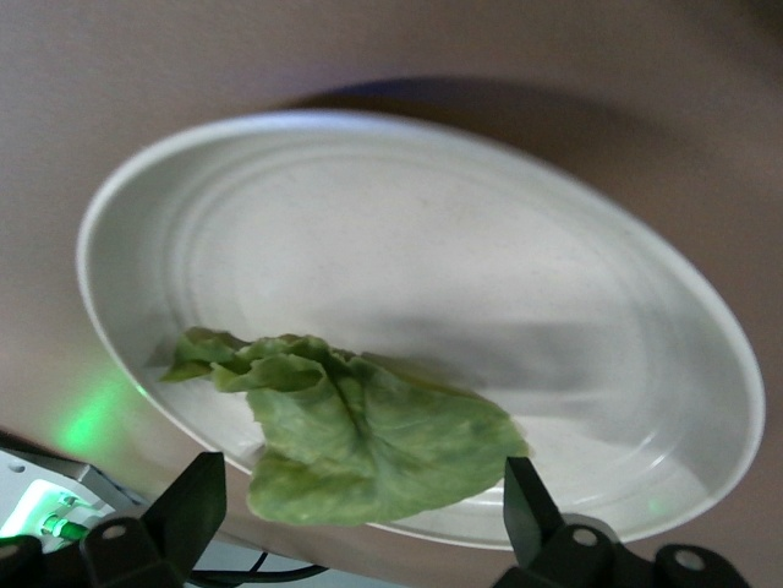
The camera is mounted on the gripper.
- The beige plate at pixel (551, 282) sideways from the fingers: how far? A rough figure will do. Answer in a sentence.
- The left/right gap between the gripper fingers and the beige plate measures 0.05 meters to the right.
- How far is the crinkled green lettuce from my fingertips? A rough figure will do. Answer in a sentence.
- From the fingertips, the distance to the crinkled green lettuce comes to 0.02 meters.
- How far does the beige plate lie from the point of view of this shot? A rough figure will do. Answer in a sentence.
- From where the picture was taken, the beige plate is about 0.12 meters away.
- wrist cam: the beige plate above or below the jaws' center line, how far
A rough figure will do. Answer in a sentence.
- In the tool frame, the up-or-down offset from the tool line to the beige plate is 0.07 meters up.
